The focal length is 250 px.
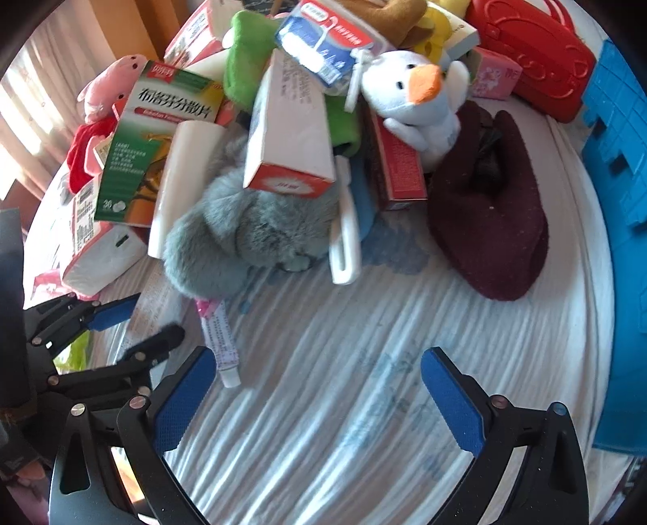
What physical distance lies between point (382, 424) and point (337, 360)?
0.174 ft

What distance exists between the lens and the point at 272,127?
0.108 m

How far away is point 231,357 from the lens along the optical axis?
14.9cm

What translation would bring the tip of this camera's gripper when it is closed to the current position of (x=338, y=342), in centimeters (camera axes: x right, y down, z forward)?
(1.2, 0.6, 2.8)

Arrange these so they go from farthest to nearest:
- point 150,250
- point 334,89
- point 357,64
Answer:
point 150,250, point 334,89, point 357,64

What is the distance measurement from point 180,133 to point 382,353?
0.203 meters

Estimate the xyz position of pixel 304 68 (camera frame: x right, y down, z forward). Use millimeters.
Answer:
(-10, -144, 129)

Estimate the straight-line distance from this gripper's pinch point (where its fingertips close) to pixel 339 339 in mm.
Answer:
31

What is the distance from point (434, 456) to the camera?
4.82 inches

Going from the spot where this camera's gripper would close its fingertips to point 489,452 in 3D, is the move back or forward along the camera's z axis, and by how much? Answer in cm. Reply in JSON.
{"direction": "back", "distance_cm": 8.6}

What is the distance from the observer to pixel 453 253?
0.473 feet

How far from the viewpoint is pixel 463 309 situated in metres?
0.157

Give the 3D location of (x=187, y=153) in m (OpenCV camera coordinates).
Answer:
(-0.088, -0.082, 0.136)

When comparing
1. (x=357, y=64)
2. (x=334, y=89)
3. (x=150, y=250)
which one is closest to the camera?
(x=357, y=64)

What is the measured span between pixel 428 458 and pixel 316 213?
174 mm

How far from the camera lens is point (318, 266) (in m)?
0.176

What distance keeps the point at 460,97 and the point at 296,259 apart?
167mm

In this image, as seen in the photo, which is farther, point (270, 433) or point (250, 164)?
point (270, 433)

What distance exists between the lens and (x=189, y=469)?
0.412ft

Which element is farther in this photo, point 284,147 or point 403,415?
point 403,415

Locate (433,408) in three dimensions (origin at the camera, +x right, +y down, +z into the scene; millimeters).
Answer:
(76, 88, 136)

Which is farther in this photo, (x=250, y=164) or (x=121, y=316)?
(x=121, y=316)

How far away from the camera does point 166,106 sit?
13.9 centimetres

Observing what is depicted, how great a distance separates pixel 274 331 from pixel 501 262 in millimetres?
156

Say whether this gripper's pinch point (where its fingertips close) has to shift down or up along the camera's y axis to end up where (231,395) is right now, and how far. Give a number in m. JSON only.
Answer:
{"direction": "down", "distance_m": 0.045}

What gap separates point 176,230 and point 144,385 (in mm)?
95

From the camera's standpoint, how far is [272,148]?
10.4cm
